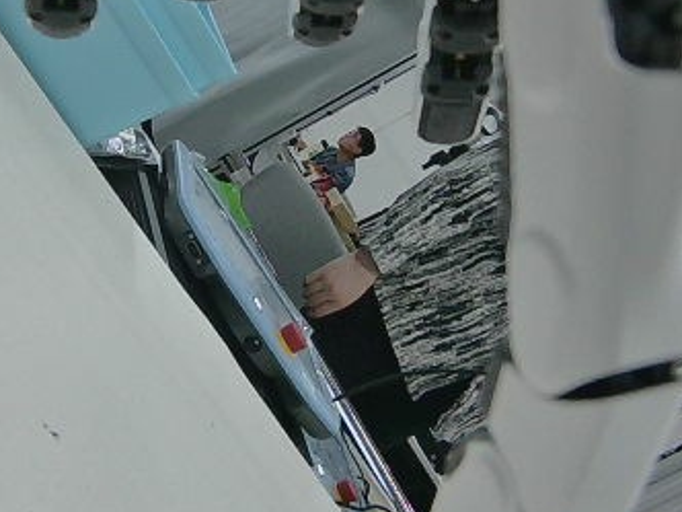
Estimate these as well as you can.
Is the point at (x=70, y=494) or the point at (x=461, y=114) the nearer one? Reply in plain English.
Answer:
the point at (x=461, y=114)
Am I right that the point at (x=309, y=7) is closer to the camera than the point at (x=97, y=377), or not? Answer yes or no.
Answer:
yes
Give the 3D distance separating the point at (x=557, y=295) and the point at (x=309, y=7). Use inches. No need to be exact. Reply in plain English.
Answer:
~4 inches
